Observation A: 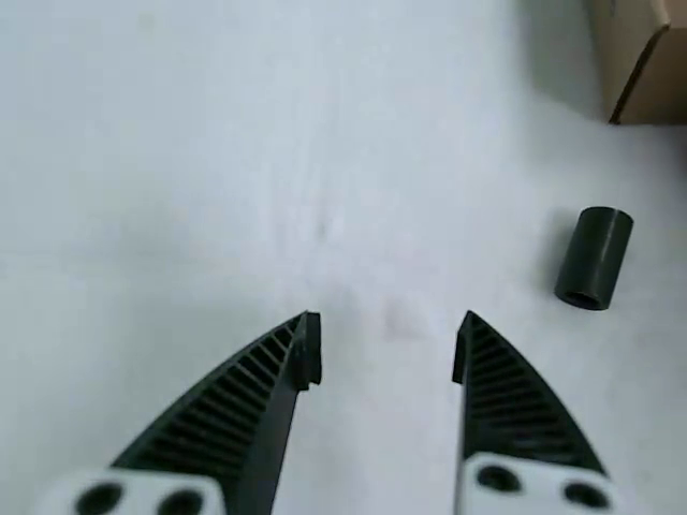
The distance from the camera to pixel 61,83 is 26.7 cm.
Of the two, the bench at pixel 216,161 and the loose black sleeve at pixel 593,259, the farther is the bench.
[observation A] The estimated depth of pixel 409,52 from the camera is 23.2 cm.
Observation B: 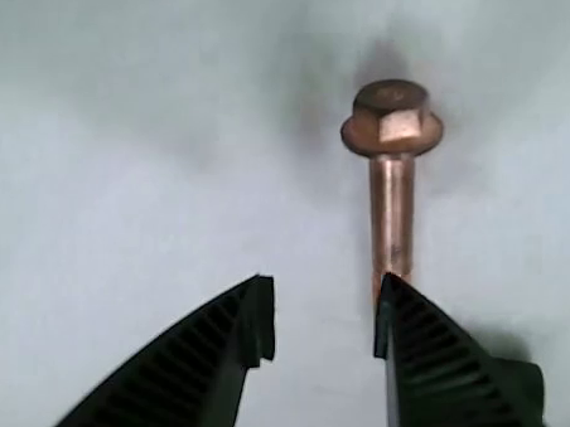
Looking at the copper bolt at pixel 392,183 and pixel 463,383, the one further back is the copper bolt at pixel 392,183.
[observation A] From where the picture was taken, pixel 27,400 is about 20.2 cm away.
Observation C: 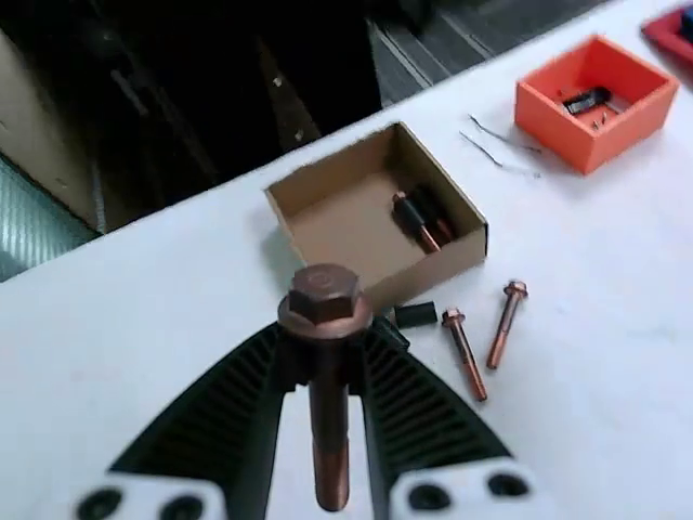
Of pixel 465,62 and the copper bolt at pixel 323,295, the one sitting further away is pixel 465,62.
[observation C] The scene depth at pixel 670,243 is 40.7 cm.
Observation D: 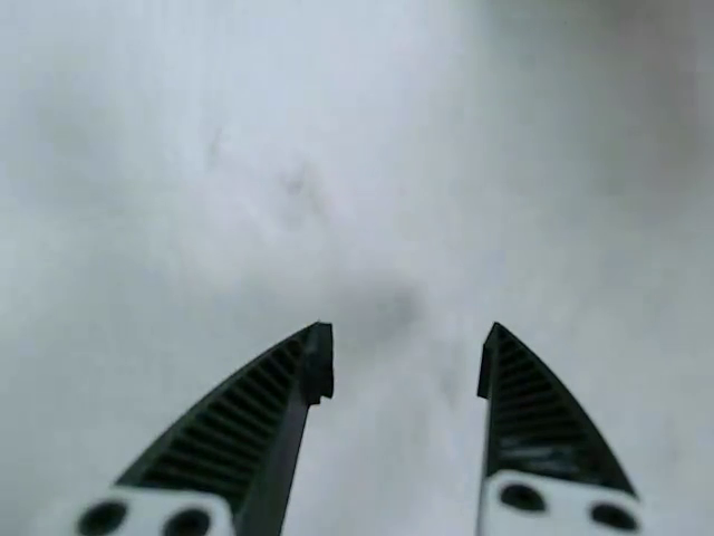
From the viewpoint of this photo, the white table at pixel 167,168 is 16.4 cm away.
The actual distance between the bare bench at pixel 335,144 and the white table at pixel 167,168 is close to 5.5 cm.
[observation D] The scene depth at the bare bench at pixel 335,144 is 15.9 cm.
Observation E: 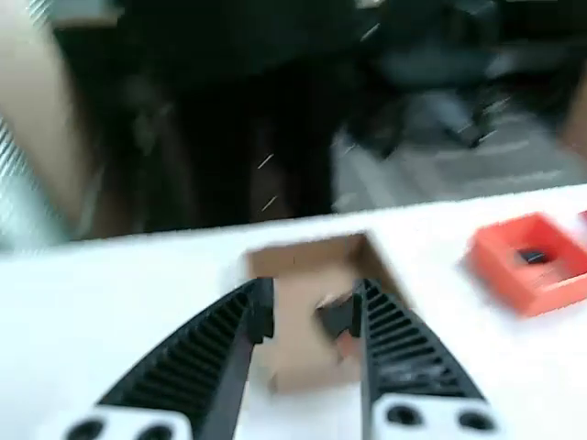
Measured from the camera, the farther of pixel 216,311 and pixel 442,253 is pixel 442,253.
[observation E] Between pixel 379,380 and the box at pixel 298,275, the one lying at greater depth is the box at pixel 298,275.
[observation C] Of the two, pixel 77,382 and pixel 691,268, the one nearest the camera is pixel 691,268.
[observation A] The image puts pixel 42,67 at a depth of 27.5 cm.
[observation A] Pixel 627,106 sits 18.8 cm from the camera.
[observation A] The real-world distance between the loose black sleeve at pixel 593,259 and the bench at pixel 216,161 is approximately 16.5 cm.
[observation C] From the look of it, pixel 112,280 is 51.0 cm from the camera.
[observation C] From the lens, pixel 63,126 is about 125.9 cm away.
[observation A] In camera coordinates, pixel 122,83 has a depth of 25.9 cm.
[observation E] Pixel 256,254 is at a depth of 45.1 cm.
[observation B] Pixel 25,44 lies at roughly 13.6 cm from the camera.
